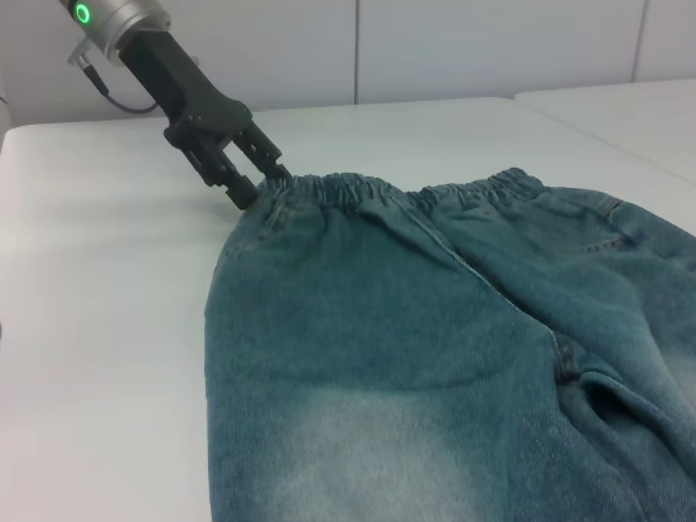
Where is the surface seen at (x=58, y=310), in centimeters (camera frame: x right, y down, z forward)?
(-17.6, 3.0, 46.6)

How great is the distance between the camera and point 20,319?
0.456 metres

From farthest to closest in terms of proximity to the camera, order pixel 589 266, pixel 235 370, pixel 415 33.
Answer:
1. pixel 415 33
2. pixel 589 266
3. pixel 235 370

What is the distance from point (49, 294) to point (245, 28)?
480mm

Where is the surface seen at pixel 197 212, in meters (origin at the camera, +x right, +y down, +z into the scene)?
(-0.121, -0.039, 0.612)

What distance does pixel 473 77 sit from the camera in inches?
37.90

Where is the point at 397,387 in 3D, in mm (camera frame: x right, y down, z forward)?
(25, 63, 383)

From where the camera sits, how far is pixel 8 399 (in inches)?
15.11

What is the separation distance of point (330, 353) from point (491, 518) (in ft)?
0.445

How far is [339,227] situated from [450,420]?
0.212m

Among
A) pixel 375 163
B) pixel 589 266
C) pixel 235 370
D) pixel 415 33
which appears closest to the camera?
pixel 235 370

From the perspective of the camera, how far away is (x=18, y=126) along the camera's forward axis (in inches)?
34.20

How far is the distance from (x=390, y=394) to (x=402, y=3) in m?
0.636

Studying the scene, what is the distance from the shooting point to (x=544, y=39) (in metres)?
0.962

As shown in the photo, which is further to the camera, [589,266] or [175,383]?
[589,266]

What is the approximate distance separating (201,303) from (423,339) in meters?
0.144

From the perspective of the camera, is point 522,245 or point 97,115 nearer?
point 522,245

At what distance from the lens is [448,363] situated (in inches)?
15.69

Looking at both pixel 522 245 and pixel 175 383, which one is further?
pixel 522 245

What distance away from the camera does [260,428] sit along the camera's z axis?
0.348 metres

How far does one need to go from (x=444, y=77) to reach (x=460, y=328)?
59.1cm

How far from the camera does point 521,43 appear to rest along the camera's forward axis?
95.7 centimetres

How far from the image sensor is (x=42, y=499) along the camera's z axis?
1.047ft
